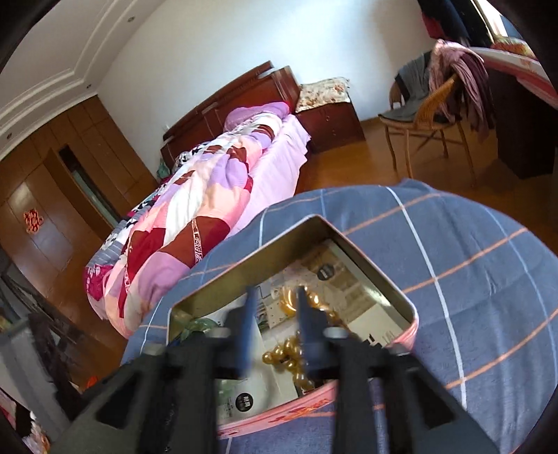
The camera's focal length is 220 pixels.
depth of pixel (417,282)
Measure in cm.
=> The camera is 14.6 centimetres from pixel (417,282).
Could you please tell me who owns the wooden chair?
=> I can't tell from the photo.
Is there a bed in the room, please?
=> Yes, there is.
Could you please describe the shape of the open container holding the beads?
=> It is rectangular with rounded corners.
